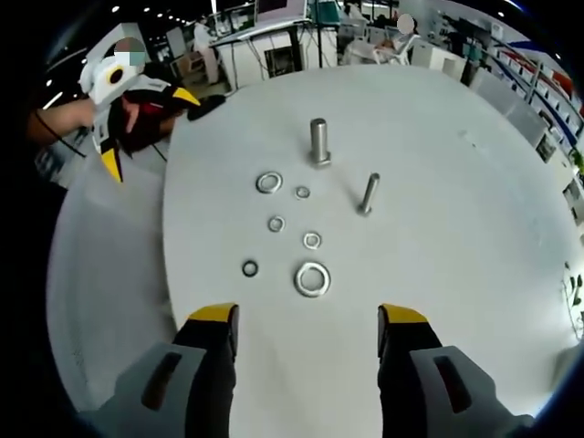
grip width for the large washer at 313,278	3.5 centimeters
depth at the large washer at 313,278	18.3 centimeters
